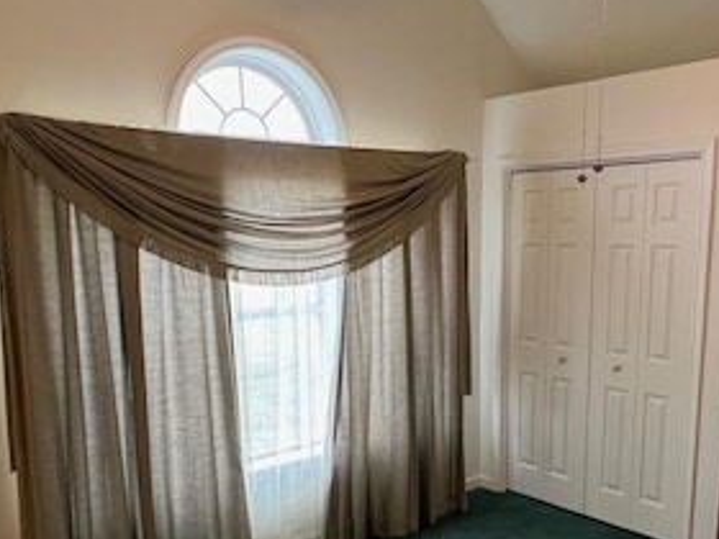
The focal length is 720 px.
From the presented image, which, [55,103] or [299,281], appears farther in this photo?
[299,281]

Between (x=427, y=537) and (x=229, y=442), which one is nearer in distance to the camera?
(x=229, y=442)

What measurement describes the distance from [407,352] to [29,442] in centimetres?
183

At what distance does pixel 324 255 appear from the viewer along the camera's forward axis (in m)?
3.41

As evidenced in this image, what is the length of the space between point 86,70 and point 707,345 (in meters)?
2.96

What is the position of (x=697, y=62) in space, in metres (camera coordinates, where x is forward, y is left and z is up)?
(3.49, -1.61, 0.97)

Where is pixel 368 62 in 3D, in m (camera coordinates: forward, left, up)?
(3.81, -0.06, 1.02)

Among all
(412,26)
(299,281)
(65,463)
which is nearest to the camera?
(65,463)

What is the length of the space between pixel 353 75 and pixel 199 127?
85cm

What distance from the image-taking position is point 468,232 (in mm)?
4301

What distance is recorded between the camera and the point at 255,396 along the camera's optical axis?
337 centimetres

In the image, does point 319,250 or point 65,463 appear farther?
point 319,250

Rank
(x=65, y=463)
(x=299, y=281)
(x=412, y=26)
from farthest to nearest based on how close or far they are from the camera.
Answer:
(x=412, y=26), (x=299, y=281), (x=65, y=463)

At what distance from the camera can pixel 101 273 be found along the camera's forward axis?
2.77 meters

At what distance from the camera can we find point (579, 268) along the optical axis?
3968 millimetres

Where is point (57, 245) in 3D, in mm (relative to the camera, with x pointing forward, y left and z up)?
(2668, 1061, 70)

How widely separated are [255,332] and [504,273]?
1682 millimetres

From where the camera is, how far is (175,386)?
297 cm

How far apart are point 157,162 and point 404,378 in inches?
64.4

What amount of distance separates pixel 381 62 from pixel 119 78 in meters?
1.40

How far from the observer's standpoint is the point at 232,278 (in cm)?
317

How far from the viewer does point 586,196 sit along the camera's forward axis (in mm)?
3929

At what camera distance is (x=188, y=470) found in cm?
301
